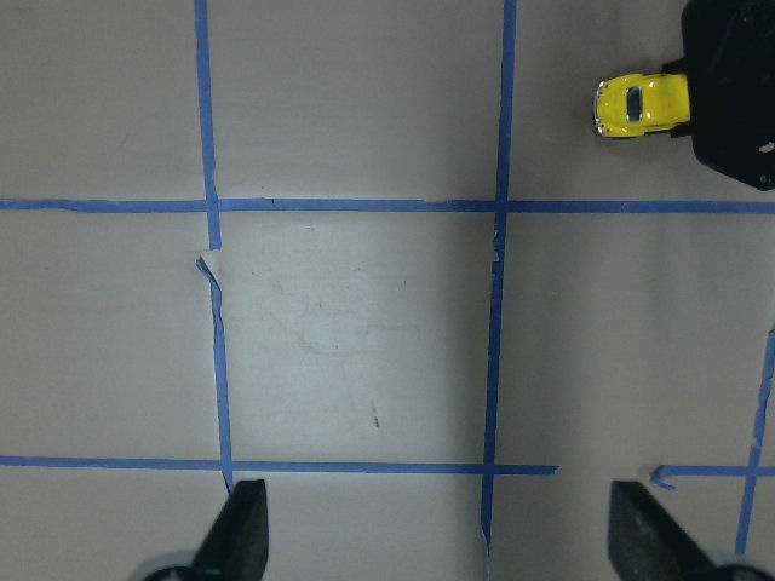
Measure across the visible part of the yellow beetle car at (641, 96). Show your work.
Physical size ≈ 4.3 cm
Opposite edges: (641, 75), (641, 134)
Size in the image = 134 - 75 = 59 px
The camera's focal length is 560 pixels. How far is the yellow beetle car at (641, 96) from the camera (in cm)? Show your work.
Distance from the camera = focal length · physical size / size in the image = 560 · 4.3 / 59 = 40.8 cm
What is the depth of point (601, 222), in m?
0.47
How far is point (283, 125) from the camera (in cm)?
45.8
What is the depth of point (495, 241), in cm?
47.4
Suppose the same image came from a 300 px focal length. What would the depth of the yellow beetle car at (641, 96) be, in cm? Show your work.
Distance from the camera = focal length · physical size / size in the image = 300 · 4.3 / 59 = 21.9 cm
